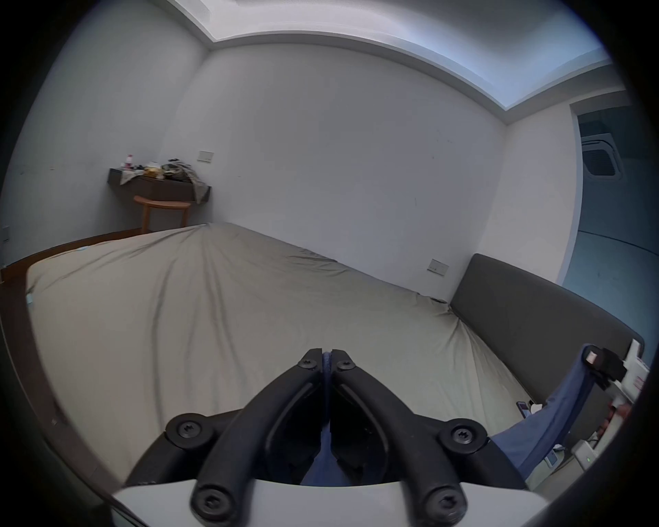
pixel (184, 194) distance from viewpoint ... 113 cm
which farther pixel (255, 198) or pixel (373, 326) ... pixel (255, 198)
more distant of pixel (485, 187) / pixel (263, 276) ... pixel (485, 187)
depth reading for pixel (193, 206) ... 145 cm
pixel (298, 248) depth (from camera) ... 143 cm
